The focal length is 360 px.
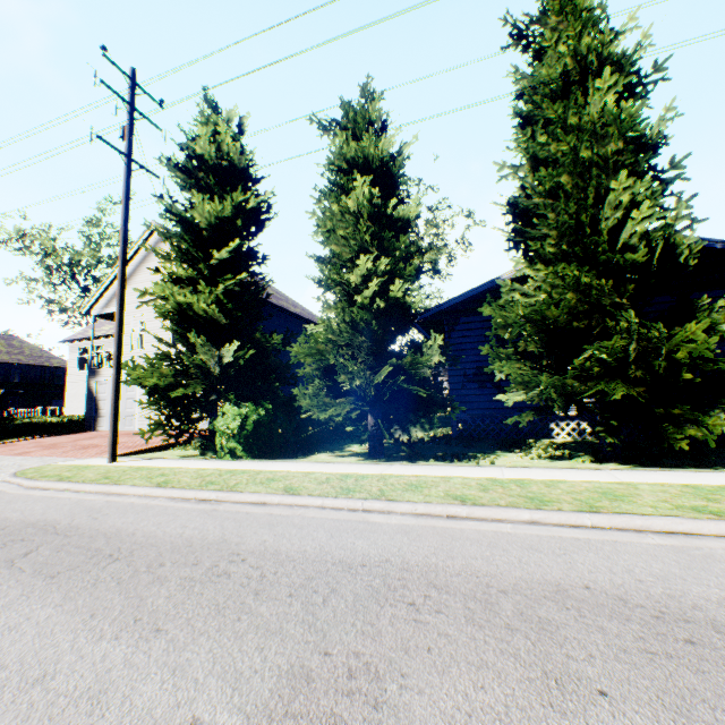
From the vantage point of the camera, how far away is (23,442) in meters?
17.1

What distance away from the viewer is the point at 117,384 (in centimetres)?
1005

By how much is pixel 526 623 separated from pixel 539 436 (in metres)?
10.7

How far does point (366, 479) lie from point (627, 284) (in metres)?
6.44

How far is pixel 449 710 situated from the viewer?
164 cm

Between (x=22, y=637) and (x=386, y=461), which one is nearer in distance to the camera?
(x=22, y=637)

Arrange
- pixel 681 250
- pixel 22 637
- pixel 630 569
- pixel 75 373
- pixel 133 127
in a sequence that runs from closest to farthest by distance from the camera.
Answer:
pixel 22 637 < pixel 630 569 < pixel 681 250 < pixel 133 127 < pixel 75 373

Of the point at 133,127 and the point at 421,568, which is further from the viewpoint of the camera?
the point at 133,127

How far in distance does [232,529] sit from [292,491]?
150cm

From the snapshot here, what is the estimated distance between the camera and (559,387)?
760cm

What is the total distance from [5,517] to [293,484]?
13.2 feet

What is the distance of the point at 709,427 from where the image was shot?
21.6ft

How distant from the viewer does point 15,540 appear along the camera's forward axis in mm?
4102

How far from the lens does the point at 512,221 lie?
996cm

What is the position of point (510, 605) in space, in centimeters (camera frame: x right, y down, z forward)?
(101, 167, 249)

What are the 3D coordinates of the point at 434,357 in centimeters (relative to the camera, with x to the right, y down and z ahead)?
(178, -13, 898)

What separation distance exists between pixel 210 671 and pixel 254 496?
12.0 feet

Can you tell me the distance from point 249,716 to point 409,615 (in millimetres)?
1120

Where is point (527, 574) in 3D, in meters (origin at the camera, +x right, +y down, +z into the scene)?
(1.33, 1.72, 2.93)

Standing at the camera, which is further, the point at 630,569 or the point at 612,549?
the point at 612,549

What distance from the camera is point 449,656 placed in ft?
6.55

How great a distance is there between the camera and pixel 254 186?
12836mm

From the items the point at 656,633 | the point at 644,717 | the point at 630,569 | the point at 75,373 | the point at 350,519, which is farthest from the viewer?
the point at 75,373
